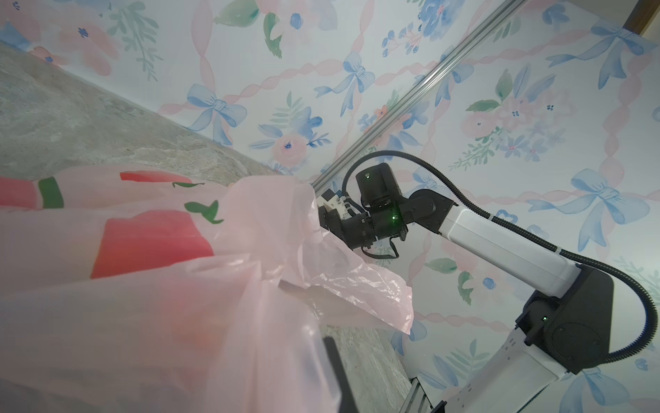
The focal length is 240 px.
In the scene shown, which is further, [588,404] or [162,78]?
[588,404]

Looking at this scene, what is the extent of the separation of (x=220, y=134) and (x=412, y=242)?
0.671 metres

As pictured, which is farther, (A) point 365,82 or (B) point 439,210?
(A) point 365,82

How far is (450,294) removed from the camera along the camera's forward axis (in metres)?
0.717

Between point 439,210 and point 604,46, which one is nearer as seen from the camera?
point 439,210

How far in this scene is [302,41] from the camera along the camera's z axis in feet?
1.865

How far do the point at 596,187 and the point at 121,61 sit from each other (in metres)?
1.069

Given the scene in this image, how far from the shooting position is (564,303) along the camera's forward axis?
0.325m

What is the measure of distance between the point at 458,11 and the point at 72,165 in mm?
957

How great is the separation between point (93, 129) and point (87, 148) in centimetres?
4.5

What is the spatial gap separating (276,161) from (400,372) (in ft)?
2.371

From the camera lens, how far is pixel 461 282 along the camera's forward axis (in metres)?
0.707

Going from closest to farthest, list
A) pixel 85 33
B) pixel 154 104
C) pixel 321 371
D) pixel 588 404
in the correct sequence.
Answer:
pixel 321 371
pixel 85 33
pixel 154 104
pixel 588 404

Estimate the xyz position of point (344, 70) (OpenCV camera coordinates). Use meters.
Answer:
(0.039, -0.363, 0.681)

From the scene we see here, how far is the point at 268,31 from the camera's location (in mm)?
515

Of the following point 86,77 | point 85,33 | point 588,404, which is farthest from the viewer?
point 588,404

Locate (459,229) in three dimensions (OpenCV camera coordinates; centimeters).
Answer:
(20.8, 3.6, 38.4)

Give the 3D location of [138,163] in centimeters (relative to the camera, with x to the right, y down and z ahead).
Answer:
(-32.0, -6.7, 38.6)

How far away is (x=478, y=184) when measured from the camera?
732 millimetres

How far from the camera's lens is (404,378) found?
66.9 centimetres

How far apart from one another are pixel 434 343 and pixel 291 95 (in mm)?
805

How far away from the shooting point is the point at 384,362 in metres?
0.633

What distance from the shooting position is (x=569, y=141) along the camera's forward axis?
63.6 centimetres
